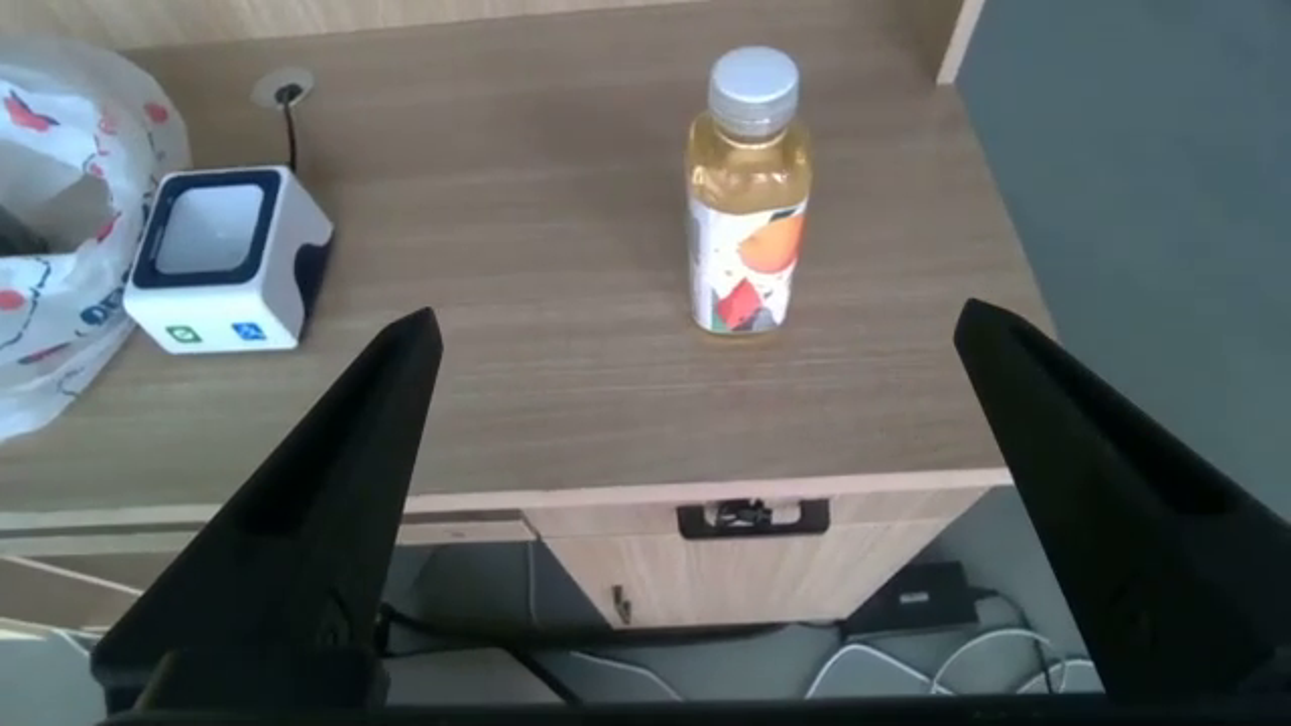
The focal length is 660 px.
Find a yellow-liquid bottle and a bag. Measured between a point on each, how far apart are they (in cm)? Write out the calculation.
Yellow-liquid bottle: at (751, 144), depth ≈ 30.6 cm
Bag: at (91, 124), depth ≈ 44.0 cm
Gap across the image ≈ 42.7 cm
Depth gap = 44.0 − 30.6 = 13.4 cm
Distance = √(gap across the image² + depth gap²) = √(42.7² + 13.4²) = 44.8 cm
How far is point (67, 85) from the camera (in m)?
0.453
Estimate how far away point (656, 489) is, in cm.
38.4
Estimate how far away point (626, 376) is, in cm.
41.5
